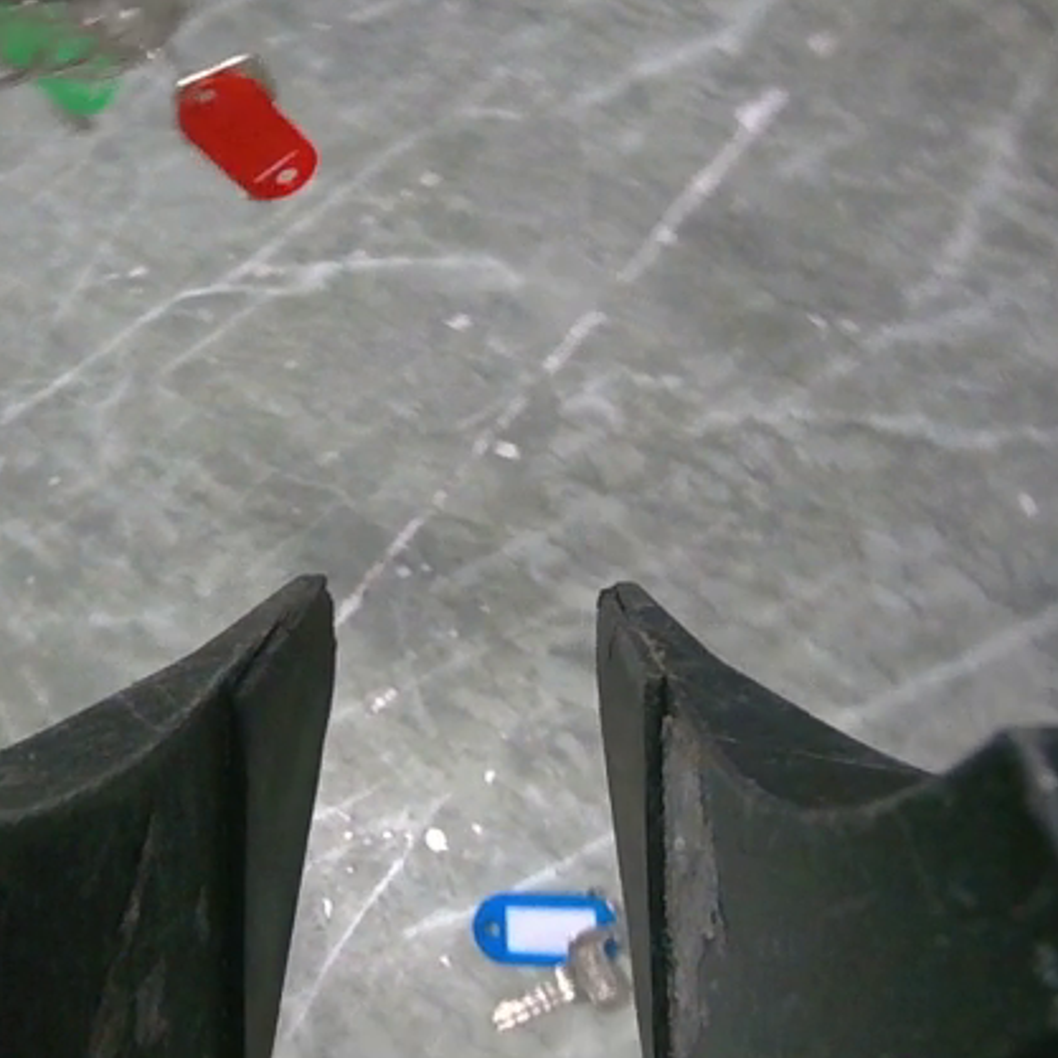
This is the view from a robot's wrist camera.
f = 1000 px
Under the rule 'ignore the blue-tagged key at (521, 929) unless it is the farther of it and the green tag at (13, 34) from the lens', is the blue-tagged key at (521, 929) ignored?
No
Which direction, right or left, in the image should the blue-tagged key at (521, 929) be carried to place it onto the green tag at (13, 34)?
Left
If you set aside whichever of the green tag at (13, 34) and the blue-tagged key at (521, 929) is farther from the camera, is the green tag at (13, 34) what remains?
Yes
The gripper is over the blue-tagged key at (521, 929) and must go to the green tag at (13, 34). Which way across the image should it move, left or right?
Left
